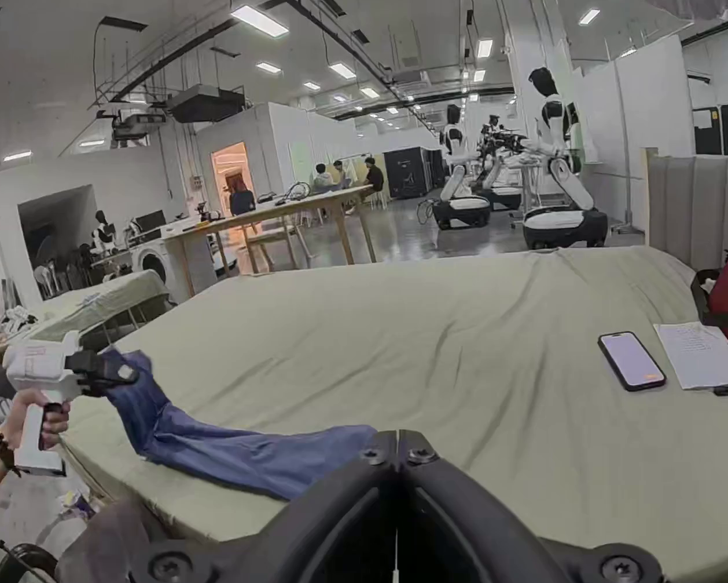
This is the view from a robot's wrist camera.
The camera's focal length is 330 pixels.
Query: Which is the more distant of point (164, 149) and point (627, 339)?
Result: Point (164, 149)
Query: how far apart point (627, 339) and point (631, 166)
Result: 307 centimetres
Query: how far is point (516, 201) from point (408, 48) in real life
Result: 601 centimetres
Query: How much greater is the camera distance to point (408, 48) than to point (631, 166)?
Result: 494 centimetres
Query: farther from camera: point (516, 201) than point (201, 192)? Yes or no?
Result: No
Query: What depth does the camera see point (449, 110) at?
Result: 354 centimetres
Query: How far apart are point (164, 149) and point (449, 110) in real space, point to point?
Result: 691 centimetres
